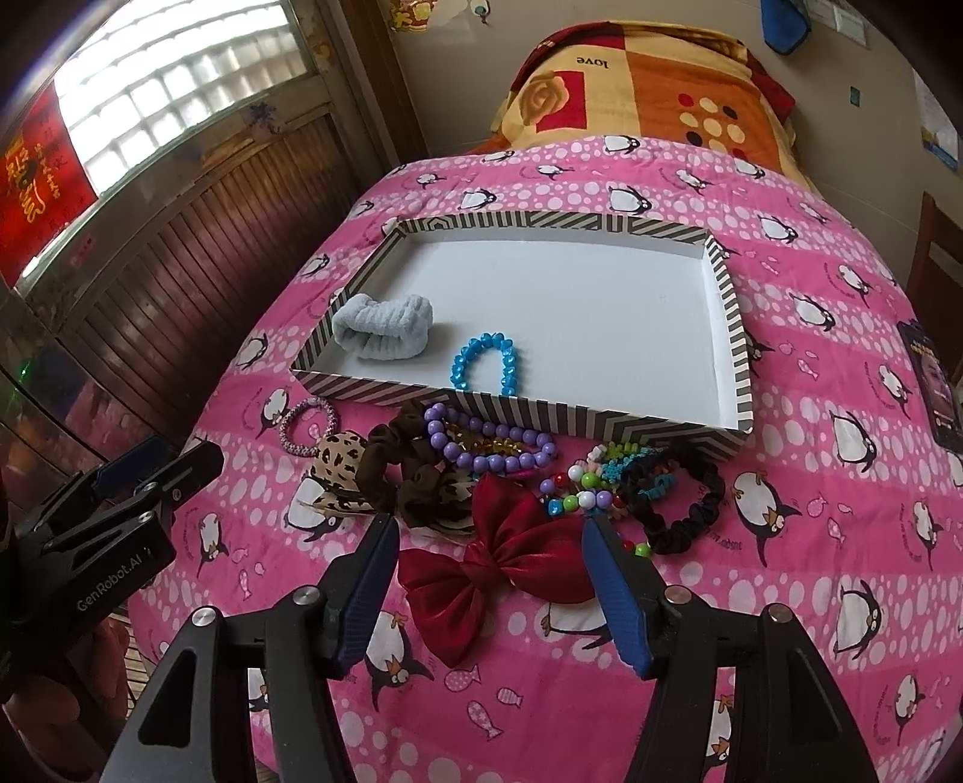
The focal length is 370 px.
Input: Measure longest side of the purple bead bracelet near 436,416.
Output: 7 cm, roughly.
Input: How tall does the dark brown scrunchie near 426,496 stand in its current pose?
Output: I'd say 4 cm.
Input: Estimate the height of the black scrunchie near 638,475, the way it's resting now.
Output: It's 3 cm tall.
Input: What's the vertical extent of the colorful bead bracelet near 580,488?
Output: It's 2 cm tall.
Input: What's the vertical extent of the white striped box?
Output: It's 3 cm tall.
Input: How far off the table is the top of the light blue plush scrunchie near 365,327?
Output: It reaches 5 cm.
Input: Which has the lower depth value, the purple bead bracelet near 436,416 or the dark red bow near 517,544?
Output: It's the dark red bow.
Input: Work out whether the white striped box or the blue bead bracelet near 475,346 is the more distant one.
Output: The blue bead bracelet is farther.
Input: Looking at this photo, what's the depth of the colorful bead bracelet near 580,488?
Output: Approximately 20 cm.
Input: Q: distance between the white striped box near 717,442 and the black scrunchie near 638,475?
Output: ~5 cm
